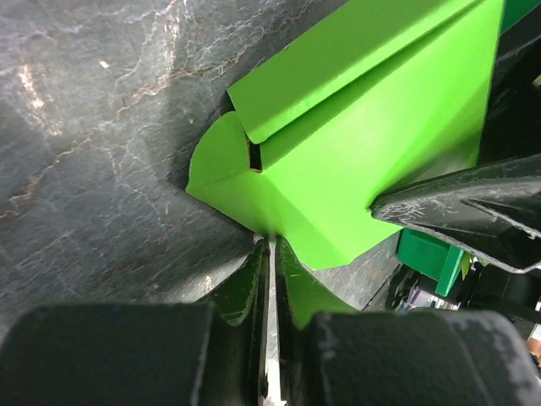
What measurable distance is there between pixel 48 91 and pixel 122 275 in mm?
55

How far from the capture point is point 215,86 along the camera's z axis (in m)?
0.10

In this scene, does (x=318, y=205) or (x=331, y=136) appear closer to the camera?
(x=331, y=136)

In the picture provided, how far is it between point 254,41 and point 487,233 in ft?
0.45

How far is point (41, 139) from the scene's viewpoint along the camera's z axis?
0.237ft

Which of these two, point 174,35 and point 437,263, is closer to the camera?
point 174,35

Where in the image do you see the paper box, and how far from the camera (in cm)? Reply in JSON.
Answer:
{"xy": [356, 144], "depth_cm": 11.1}

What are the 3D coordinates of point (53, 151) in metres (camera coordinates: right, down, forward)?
(-0.051, -0.012, 0.075)

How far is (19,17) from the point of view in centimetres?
6.3

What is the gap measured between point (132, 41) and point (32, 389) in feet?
0.25

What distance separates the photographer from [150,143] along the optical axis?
0.09m

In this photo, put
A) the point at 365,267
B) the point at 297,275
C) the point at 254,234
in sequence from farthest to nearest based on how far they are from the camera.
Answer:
the point at 365,267, the point at 254,234, the point at 297,275

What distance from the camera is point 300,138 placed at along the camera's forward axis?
0.10 metres

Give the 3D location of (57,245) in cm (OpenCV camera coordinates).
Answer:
(-5.5, 1.1, 8.2)

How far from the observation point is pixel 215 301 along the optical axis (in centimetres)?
8.2

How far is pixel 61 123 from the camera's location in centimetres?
7.4

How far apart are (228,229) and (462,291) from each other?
0.39 metres

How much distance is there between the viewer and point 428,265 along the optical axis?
1.113 ft
